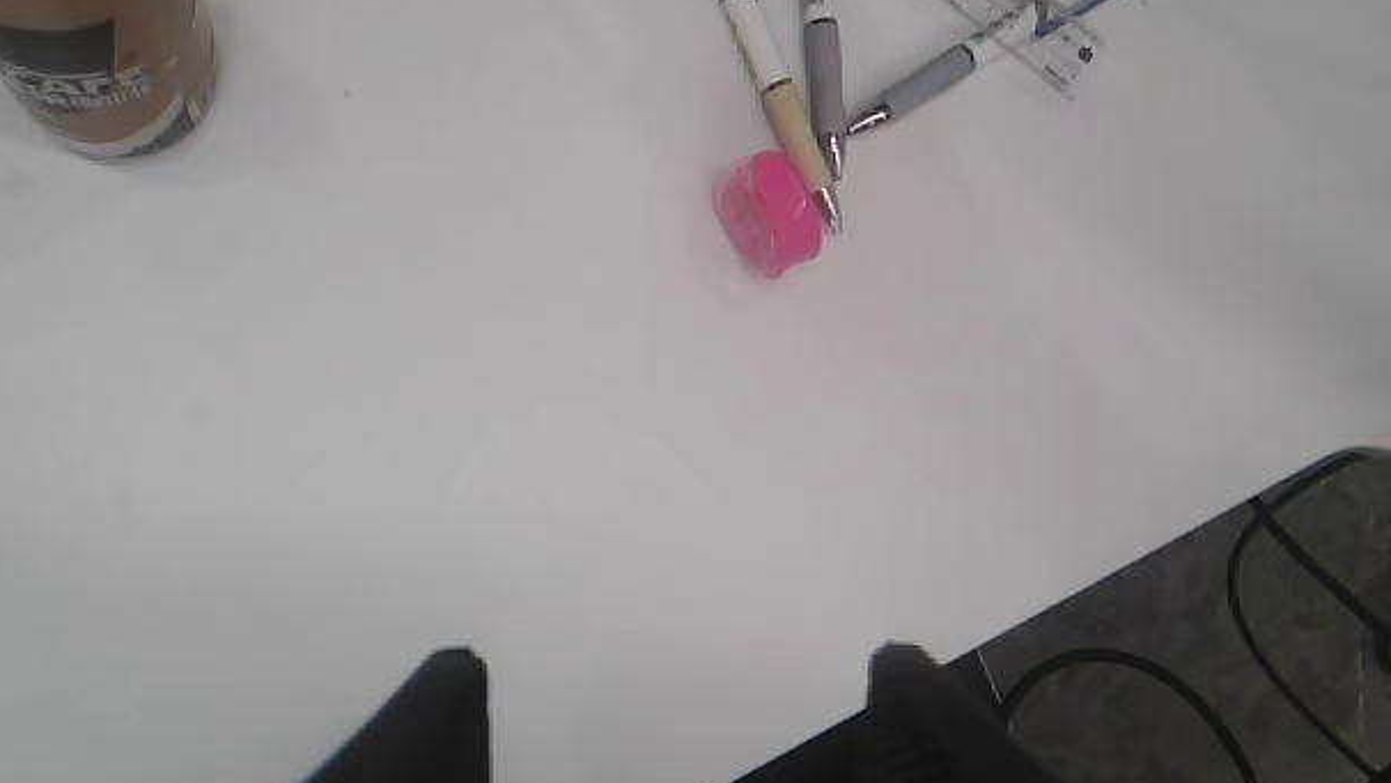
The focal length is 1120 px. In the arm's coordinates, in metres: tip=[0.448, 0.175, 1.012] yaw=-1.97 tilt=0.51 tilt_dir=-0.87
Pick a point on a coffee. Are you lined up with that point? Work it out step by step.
Coffee: at (70, 24)
Going straight down, the gripper lands at: (477, 586)
Offset right in the image ≈ -0.103 m
Offset up in the image ≈ 0.134 m
Image right, in the arm's axes = (cos(yaw), sin(yaw)) = (cos(-1.97), sin(-1.97)) = (-0.389, -0.921)
Image up, in the arm's axes = (-sin(yaw), cos(yaw)) = (0.921, -0.389)
Move = offset right × image right + offset up × image up = -0.103 × (-0.389, -0.921) + 0.134 × (0.921, -0.389) = (0.163, 0.043) m
Goal = tip + move = (0.448, 0.175) + (0.163, 0.043) = (0.611, 0.218) m
Distance to move = √(0.163² + 0.043²) = 0.169 m
Lined up (within 0.02 m)? 0.169 ≥ 0.02, so no
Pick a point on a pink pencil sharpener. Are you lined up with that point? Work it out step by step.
Pink pencil sharpener: at (770, 212)
Going straight down, the gripper lands at: (477, 586)
Offset right in the image ≈ 0.087 m
Offset up in the image ≈ 0.120 m
Image right, in the arm's axes = (cos(yaw), sin(yaw)) = (cos(-1.97), sin(-1.97)) = (-0.389, -0.921)
Image up, in the arm's axes = (-sin(yaw), cos(yaw)) = (0.921, -0.389)
Move = offset right × image right + offset up × image up = 0.087 × (-0.389, -0.921) + 0.120 × (0.921, -0.389) = (0.077, -0.127) m
Goal = tip + move = (0.448, 0.175) + (0.077, -0.127) = (0.525, 0.048) m
Distance to move = √(0.077² + (-0.127)²) = 0.149 m
Lined up (within 0.02 m)? 0.149 ≥ 0.02, so no
